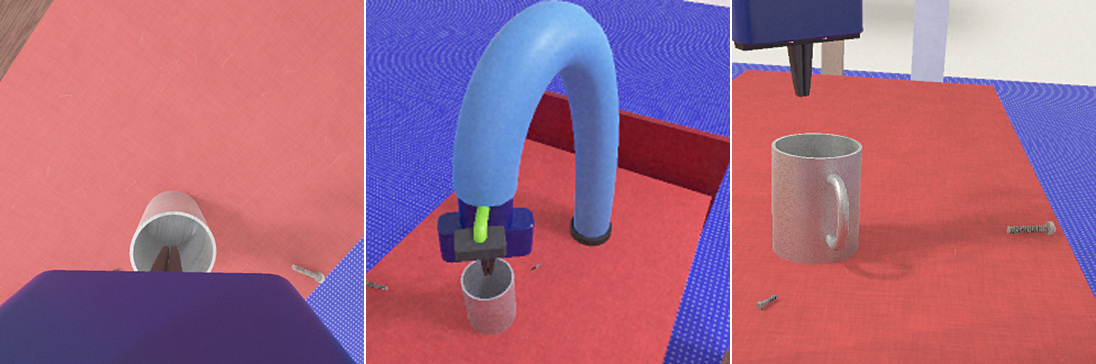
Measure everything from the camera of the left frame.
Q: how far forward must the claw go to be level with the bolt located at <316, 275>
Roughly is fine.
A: 15cm more.
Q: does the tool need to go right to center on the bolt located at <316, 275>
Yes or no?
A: yes
